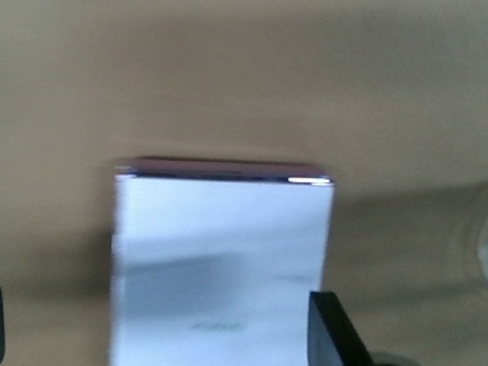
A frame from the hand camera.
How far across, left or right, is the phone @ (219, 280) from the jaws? 20mm right
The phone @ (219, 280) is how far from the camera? about 195mm
